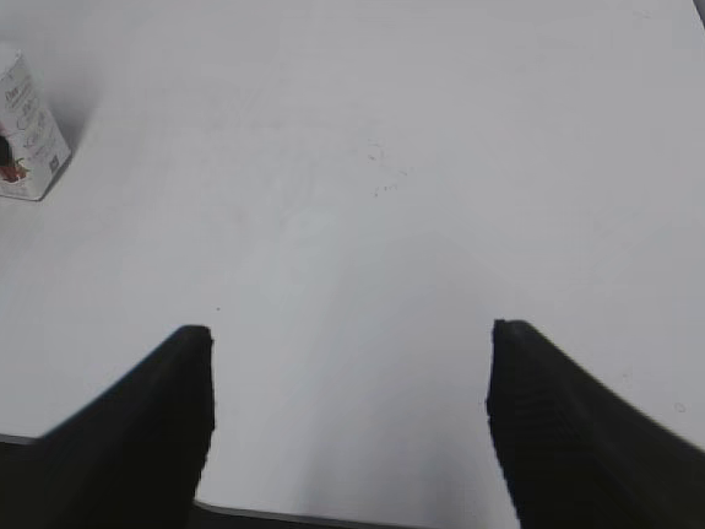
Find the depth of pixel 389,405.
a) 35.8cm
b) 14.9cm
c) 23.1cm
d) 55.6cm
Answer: a
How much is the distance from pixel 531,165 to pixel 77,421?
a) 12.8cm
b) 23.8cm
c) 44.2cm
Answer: c
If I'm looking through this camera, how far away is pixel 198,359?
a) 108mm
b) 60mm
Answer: a
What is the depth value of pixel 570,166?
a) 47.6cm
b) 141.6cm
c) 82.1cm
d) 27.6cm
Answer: a
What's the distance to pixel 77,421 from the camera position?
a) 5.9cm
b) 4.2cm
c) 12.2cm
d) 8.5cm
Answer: d
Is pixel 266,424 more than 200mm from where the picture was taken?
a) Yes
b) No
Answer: a
